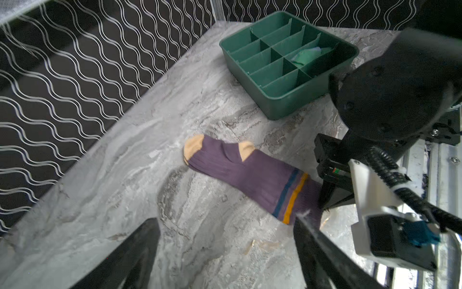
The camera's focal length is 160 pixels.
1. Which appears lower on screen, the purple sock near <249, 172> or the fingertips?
the fingertips
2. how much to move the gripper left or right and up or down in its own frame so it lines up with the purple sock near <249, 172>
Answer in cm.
right by 5.2 cm; down by 13.7 cm
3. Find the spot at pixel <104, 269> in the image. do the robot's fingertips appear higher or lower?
higher
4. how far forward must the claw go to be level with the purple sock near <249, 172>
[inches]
~8.8 in
